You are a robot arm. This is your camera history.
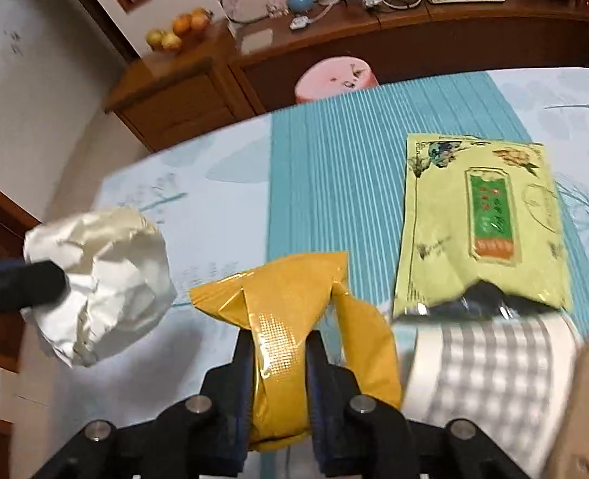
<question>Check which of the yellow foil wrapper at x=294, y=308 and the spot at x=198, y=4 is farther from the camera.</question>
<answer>the spot at x=198, y=4</answer>
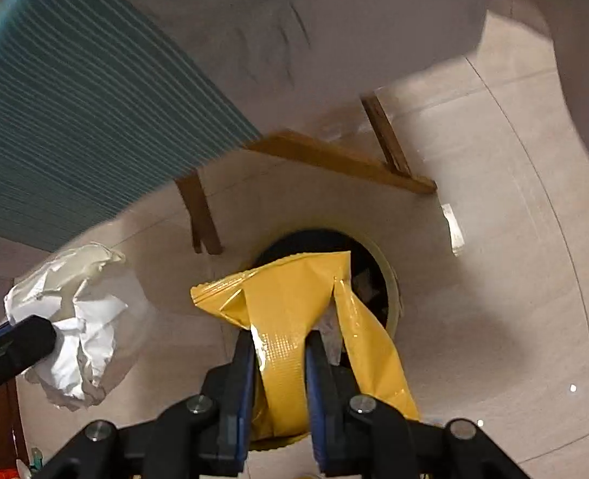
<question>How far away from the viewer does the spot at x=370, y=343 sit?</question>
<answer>about 11.3 cm</answer>
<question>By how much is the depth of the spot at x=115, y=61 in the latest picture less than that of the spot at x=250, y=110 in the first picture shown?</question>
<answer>116.4 cm</answer>
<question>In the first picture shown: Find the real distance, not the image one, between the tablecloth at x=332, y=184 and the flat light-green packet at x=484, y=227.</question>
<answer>about 12.3 cm</answer>
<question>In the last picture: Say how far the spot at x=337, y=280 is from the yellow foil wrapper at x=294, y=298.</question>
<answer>about 2.0 cm</answer>
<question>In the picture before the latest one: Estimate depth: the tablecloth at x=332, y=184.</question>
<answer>about 25.9 cm</answer>
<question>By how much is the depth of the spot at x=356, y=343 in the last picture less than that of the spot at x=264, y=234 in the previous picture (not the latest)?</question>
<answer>14.5 cm</answer>
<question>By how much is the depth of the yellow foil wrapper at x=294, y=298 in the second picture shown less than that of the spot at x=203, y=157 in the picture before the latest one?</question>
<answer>21.8 cm</answer>
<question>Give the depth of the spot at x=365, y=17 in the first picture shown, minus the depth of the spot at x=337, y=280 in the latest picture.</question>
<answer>87.5 cm</answer>
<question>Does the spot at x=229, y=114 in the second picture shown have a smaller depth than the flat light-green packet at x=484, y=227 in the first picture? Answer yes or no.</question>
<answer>yes</answer>
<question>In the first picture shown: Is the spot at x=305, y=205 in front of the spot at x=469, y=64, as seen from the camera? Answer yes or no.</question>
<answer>yes</answer>
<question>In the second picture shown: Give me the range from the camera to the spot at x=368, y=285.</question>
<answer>about 52.0 cm</answer>
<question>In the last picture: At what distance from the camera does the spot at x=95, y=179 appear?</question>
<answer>about 16.5 cm</answer>
